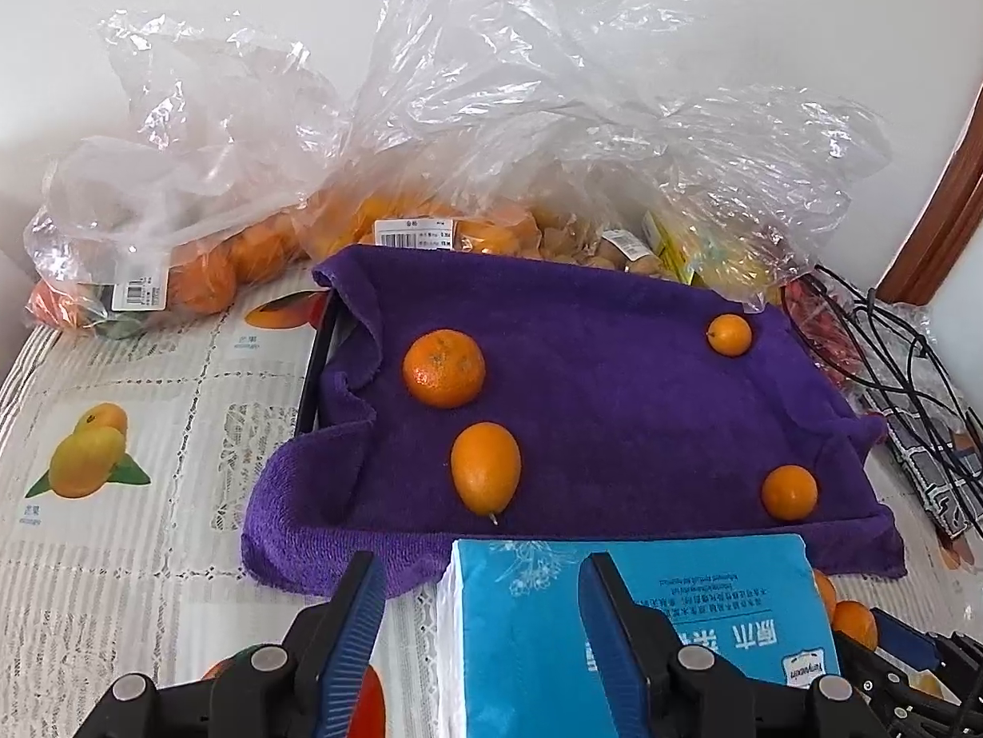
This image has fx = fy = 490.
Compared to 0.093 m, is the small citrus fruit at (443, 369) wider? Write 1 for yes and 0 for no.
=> 0
